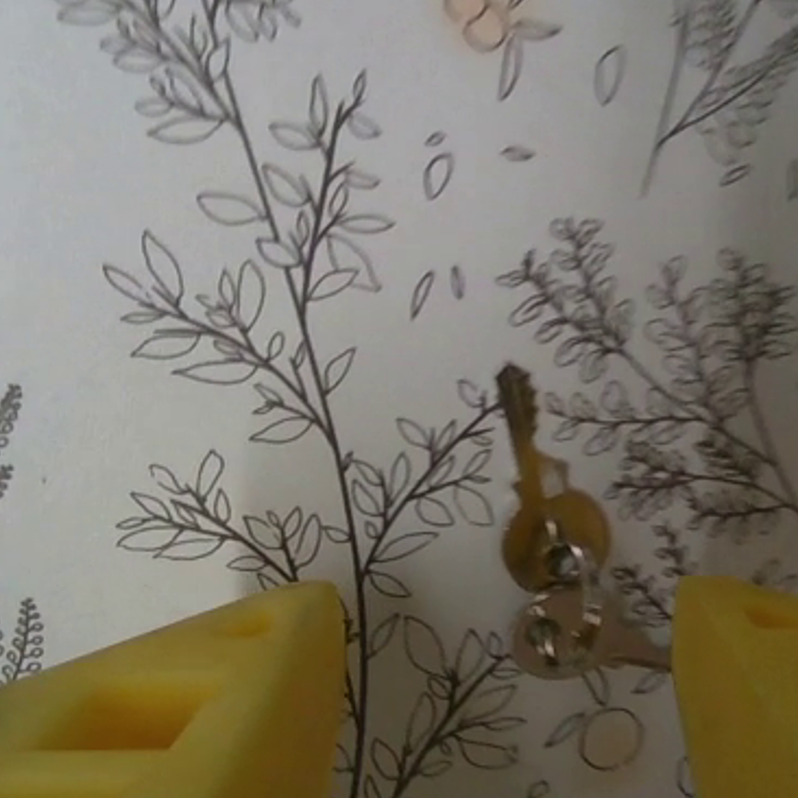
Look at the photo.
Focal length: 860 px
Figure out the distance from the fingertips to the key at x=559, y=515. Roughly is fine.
2 centimetres
